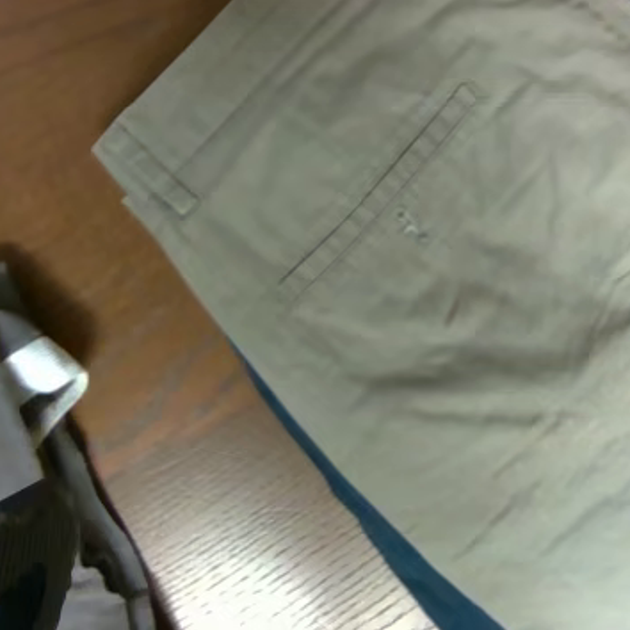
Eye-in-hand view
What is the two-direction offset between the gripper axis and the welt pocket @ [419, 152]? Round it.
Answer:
3 centimetres to the right, 2 centimetres up.
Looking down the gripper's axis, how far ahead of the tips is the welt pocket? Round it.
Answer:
Roughly 22 centimetres.
